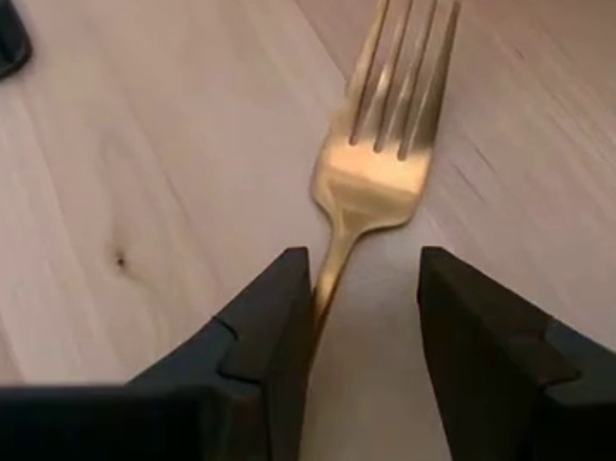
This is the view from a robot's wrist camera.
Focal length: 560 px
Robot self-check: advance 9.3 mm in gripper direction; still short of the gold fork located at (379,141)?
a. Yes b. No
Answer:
a.
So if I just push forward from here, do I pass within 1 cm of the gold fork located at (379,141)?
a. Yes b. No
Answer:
b.
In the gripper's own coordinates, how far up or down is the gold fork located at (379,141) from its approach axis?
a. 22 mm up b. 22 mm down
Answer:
a.
